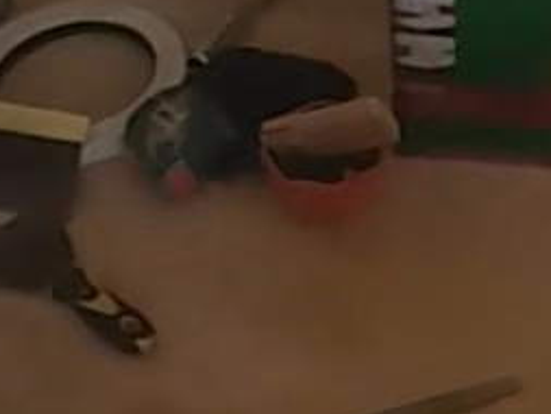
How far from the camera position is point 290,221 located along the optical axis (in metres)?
1.056

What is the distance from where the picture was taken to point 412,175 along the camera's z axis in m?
1.058

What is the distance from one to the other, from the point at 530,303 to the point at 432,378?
3.74 inches

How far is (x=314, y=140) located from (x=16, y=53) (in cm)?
34.7

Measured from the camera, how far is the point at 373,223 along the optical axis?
1039 millimetres

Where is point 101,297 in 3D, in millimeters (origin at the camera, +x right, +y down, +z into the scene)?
(-135, 70, 996)

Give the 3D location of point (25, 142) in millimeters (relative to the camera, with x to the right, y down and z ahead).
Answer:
(-221, -57, 1136)

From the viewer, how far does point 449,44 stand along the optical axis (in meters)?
1.003

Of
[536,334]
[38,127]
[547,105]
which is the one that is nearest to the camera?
[536,334]

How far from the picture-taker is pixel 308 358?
0.949m

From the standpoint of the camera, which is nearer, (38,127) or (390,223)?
(390,223)

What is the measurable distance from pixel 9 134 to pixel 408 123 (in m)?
0.357

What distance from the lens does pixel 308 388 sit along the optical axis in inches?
36.66

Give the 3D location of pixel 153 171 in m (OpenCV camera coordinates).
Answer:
(-0.105, -0.031, 1.099)

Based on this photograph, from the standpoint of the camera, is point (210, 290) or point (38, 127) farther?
point (38, 127)

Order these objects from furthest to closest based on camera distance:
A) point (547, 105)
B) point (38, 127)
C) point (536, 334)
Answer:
1. point (38, 127)
2. point (547, 105)
3. point (536, 334)

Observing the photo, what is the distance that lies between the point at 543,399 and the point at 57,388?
1.201 ft

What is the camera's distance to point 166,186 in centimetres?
109.9

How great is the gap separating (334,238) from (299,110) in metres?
0.111

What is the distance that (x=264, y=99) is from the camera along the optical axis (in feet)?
3.651

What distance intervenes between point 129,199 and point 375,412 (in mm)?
312

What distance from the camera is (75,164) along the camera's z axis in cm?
112.8
